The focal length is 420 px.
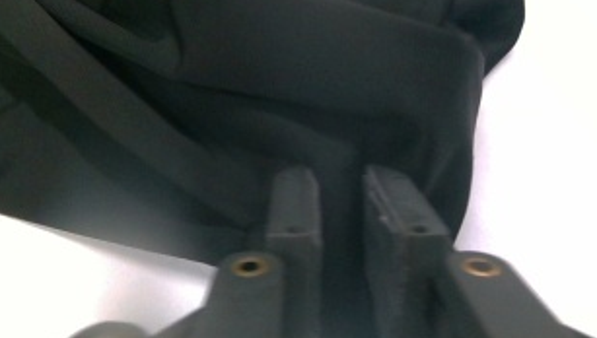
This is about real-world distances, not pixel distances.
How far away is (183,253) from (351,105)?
2.65 inches

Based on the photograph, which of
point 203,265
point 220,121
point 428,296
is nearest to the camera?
point 428,296

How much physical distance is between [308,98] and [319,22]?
2.4 centimetres

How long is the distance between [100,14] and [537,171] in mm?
176

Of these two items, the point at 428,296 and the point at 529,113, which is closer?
the point at 428,296

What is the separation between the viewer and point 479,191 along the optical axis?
132 millimetres

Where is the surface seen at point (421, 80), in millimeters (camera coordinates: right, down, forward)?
(37, -27, 128)

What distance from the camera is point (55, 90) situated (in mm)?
164

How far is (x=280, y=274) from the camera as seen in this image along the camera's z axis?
0.228ft

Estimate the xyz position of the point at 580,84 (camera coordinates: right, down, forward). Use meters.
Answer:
(0.109, -0.033, 0.162)

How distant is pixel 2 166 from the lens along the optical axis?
0.473 feet

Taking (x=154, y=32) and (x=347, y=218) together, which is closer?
(x=347, y=218)

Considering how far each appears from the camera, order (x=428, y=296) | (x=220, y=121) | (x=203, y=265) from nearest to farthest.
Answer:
(x=428, y=296) → (x=203, y=265) → (x=220, y=121)

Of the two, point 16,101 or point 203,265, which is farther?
point 16,101

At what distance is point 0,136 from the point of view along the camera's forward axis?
0.508 ft

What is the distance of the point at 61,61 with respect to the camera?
6.43 inches

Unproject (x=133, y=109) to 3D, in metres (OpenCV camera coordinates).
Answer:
(-0.059, -0.021, 0.150)

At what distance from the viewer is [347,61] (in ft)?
0.436

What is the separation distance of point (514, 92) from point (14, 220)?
0.584 ft

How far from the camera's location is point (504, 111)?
0.157 meters

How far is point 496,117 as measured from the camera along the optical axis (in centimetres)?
15.6

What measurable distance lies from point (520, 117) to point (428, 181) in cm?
6.2
